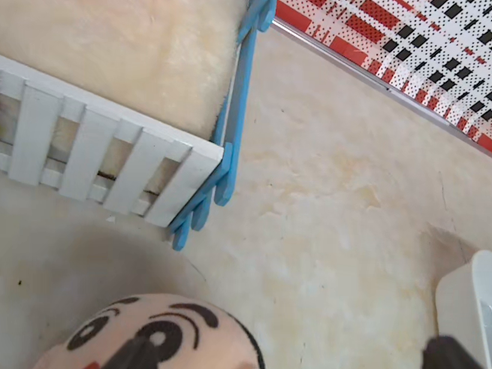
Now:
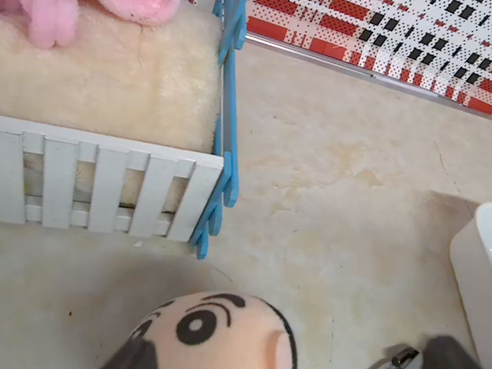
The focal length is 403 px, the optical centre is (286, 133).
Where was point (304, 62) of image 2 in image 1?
[321, 59]
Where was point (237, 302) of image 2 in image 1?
[209, 319]
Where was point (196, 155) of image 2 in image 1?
[194, 139]
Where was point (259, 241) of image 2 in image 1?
[242, 241]
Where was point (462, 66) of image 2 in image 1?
[481, 101]
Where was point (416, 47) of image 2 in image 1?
[438, 69]
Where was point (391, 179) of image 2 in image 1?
[389, 202]
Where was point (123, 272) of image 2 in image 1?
[88, 247]
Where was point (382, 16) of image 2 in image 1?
[411, 30]
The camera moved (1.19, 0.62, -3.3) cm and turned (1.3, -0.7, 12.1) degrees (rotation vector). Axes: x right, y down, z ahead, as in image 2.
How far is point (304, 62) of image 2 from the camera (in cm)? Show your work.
Same point in image 1: (321, 59)
Lens distortion: small
Corrected for the turn = (321, 59) rotated by (-1.3, 0.7, -12.1) degrees = (310, 62)
Parallax in x = 310 − 304 = 6 px, too small to triangulate
Depth ≈ 60.9 cm
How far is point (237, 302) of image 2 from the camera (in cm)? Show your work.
Same point in image 1: (209, 319)
Lens distortion: small, but non-square pixels can throw off triangulation
Depth ≈ 23.3 cm
